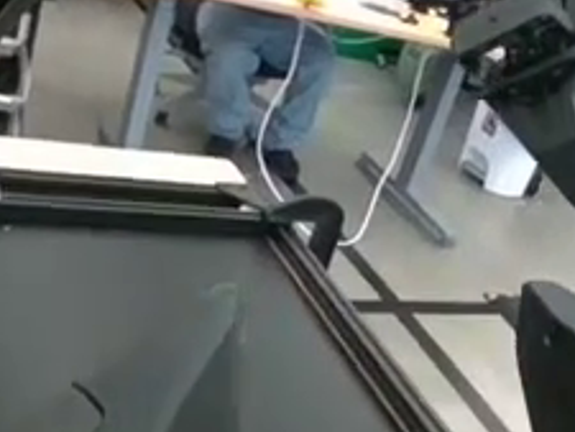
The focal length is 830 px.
How far off is the point at 553,231 from whoever took this picture?
[A] 3.49 m
[B] 7.01 m
Answer: [A] 3.49 m
what is distance between the point at 435,241 and the point at 410,70
[A] 1.78 m
[B] 3.88 m
[C] 0.82 m
[D] 0.38 m
Answer: [A] 1.78 m
How far from the point at 198,246 is the point at 180,236?
[A] 0.02 m
[B] 0.19 m
[C] 0.09 m
[D] 0.04 m
Answer: [A] 0.02 m
In the actual world, the point at 42,374 is how far from the point at 553,231?
[A] 3.19 m
[B] 6.66 m
Answer: [A] 3.19 m
camera to the point at 180,236 distance pls
[A] 0.38 m
[B] 0.82 m
Answer: [B] 0.82 m
Quick one: depth of the point at 468,274?
[A] 1.39 m
[B] 2.88 m
[C] 0.67 m
[D] 5.96 m
Answer: [B] 2.88 m
What's the z-distance of the point at 410,70 from the camera?
[A] 3.27 m
[B] 4.59 m
Answer: [B] 4.59 m
Taking the point at 42,374 as the closer one, how much farther is the point at 198,246?
[A] 0.65 m
[B] 0.22 m
[C] 0.38 m
Answer: [B] 0.22 m
